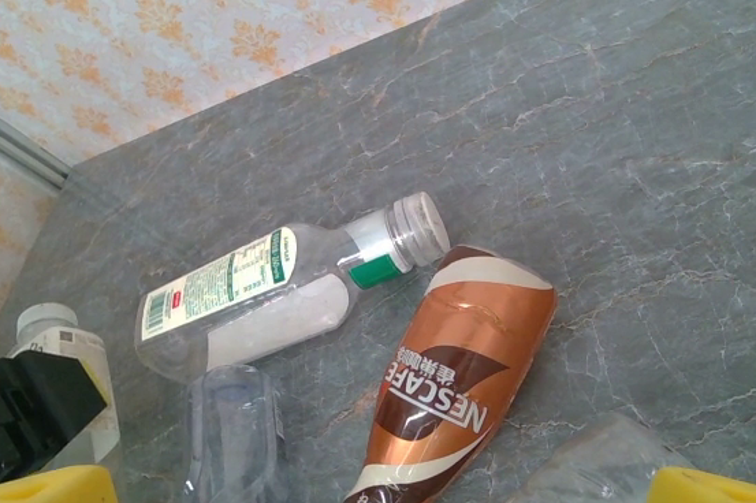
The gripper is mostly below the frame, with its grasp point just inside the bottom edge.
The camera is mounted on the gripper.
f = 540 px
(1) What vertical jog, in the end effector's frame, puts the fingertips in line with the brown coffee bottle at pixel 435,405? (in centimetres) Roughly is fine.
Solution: 7 down
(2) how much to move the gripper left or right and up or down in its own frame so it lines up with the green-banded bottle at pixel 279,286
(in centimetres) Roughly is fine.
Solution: 6 left and 6 down
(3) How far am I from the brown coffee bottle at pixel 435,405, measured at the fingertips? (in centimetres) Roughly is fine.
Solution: 14
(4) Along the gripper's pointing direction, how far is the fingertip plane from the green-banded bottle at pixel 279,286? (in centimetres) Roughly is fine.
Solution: 20
